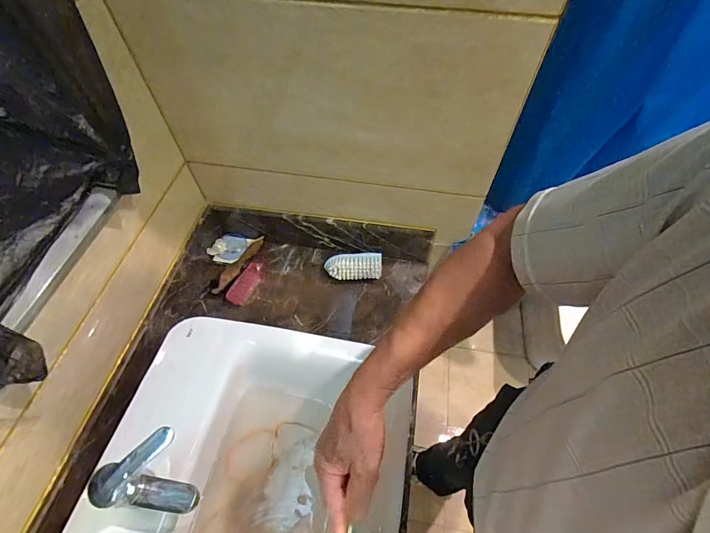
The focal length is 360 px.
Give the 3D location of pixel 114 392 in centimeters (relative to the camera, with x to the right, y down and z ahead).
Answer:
(-42.0, 22.1, 63.7)

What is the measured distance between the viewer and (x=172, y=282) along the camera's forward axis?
0.746 metres

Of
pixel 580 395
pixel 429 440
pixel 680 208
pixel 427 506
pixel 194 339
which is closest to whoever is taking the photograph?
pixel 680 208

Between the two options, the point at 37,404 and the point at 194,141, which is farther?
the point at 194,141

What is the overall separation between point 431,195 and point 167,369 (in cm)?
59.1

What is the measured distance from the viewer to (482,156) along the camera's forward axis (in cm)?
65.5

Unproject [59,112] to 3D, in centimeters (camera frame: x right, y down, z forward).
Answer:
(-33.9, -17.6, 41.8)

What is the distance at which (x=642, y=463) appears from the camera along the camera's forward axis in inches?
7.88

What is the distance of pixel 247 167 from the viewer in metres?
0.739

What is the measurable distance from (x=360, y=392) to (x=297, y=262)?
0.532m

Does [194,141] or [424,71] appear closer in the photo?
[424,71]

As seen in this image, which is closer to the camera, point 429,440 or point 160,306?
point 160,306

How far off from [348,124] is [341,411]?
47.8 centimetres

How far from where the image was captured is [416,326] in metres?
0.401

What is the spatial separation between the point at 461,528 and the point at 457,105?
1.258 metres

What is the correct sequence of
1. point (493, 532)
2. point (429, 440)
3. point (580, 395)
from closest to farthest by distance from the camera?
1. point (580, 395)
2. point (493, 532)
3. point (429, 440)

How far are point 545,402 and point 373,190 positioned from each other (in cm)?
53.8

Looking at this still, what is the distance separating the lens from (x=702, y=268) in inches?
7.89

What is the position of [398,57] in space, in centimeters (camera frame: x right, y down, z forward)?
(6.5, -30.9, 53.7)

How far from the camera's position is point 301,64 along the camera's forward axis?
57.3 cm

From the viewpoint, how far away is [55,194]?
0.433 meters

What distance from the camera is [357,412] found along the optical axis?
38.5 centimetres

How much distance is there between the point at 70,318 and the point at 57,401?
0.121 meters
